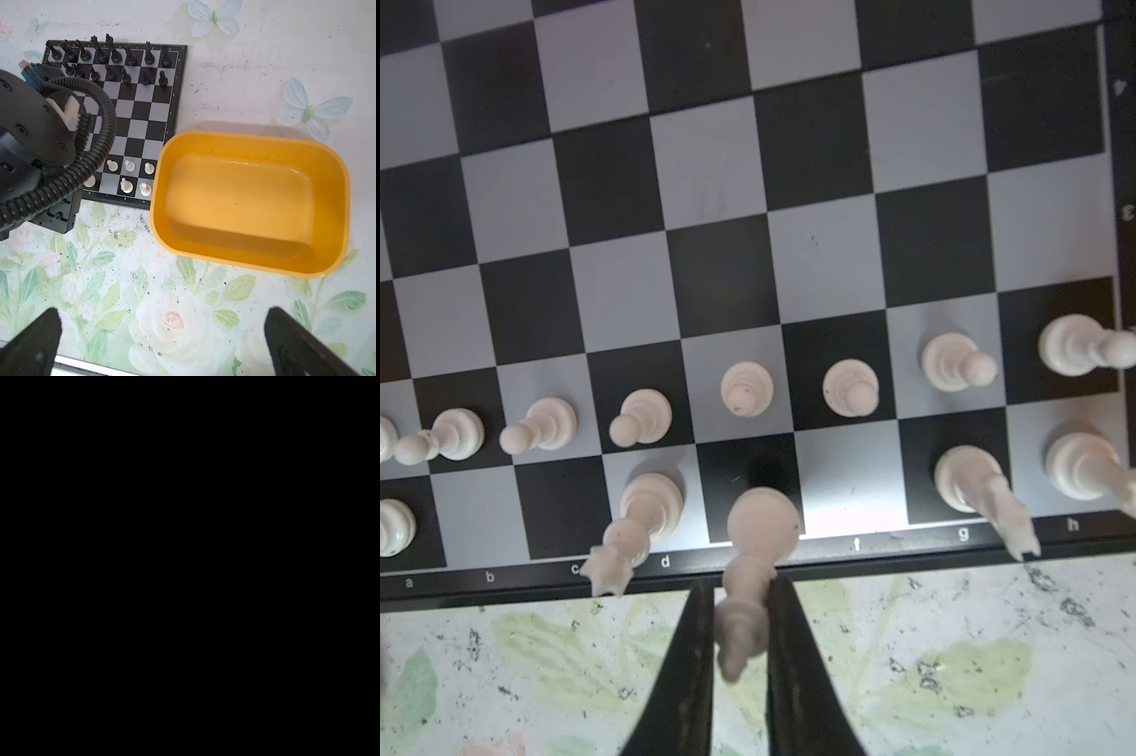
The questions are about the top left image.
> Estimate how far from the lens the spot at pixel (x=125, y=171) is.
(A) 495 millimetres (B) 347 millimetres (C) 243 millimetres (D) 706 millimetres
(B)
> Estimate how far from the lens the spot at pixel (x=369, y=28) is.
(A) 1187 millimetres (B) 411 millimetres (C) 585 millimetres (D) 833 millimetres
(B)
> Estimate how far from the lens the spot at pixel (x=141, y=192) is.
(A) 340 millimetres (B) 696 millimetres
(A)
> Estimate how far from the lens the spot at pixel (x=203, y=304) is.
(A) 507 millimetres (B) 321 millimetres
(B)
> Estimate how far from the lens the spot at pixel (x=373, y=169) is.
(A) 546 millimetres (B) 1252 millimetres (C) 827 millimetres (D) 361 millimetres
(D)
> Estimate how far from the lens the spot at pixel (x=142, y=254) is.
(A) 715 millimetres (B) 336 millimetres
(B)
